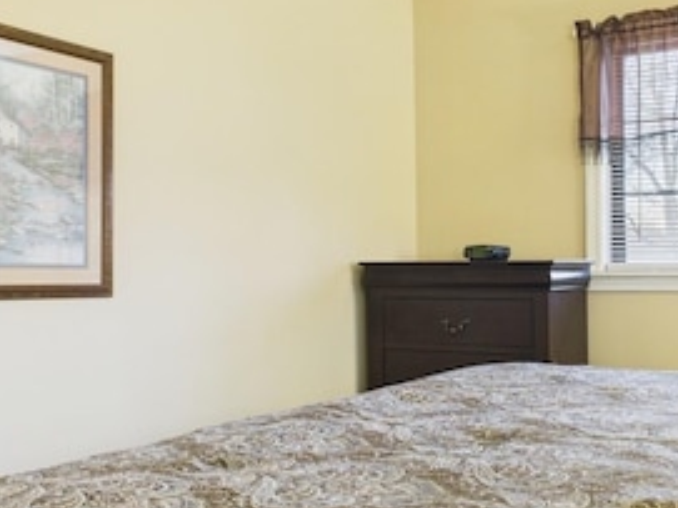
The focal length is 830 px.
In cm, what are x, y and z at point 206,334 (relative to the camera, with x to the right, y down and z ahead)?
(-47, 30, 320)

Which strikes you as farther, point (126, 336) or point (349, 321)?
point (349, 321)

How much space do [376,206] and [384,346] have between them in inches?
27.5

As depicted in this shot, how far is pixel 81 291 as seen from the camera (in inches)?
110

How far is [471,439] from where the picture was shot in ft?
4.89

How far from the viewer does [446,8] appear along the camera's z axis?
164 inches

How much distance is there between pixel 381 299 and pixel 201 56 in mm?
1265

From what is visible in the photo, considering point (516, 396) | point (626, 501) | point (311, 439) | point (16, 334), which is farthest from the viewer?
point (16, 334)

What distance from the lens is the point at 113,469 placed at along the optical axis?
4.28ft

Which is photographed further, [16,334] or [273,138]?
[273,138]

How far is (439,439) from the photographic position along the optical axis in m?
1.49

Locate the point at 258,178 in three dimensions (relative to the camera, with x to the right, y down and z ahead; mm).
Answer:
(-293, -290, 3422)

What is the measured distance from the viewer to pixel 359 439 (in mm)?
1494

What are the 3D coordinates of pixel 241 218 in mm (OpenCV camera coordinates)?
(-354, -128, 3340)

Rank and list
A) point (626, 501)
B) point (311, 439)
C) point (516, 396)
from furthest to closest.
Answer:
1. point (516, 396)
2. point (311, 439)
3. point (626, 501)

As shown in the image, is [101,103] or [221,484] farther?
[101,103]

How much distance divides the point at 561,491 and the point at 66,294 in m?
2.02

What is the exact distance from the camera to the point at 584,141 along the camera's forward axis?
3633 millimetres

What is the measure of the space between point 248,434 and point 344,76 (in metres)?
2.59

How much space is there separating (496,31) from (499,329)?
1.52 meters

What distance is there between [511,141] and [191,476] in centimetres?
300

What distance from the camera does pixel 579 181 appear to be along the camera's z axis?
3.70m

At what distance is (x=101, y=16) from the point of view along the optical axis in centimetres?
291
